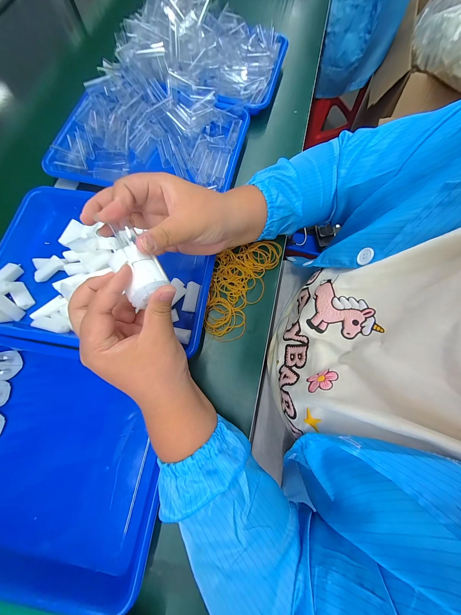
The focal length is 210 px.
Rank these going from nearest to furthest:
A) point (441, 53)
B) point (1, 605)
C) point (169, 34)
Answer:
1. point (1, 605)
2. point (169, 34)
3. point (441, 53)

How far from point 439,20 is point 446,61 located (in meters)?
0.173

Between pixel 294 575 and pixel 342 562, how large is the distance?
1.92 inches

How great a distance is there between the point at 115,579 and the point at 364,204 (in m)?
0.535

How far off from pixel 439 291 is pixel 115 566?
43.6 cm

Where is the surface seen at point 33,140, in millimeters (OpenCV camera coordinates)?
(-1164, -989, 1221)

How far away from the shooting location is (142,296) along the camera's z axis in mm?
186

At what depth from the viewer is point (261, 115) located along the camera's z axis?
0.426 metres

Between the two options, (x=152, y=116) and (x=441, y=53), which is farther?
(x=441, y=53)

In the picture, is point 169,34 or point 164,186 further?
point 169,34

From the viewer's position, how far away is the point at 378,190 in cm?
25.2

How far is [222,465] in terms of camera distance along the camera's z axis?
0.637ft

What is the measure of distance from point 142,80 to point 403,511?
0.692 meters

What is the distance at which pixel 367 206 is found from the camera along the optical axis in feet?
0.890

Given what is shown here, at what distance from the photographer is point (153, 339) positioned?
18.7 centimetres

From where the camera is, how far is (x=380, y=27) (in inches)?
33.35

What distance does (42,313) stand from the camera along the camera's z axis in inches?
11.79

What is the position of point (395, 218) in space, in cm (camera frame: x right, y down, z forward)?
(16.1, -8.7, 20.2)

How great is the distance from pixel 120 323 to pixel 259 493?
0.224 m

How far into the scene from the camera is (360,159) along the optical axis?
0.886ft

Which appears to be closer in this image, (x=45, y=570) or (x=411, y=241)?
(x=411, y=241)

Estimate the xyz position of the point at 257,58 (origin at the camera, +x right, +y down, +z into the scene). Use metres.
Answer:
(0.055, -0.505, 0.418)

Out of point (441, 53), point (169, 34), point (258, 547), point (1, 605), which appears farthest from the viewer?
point (441, 53)
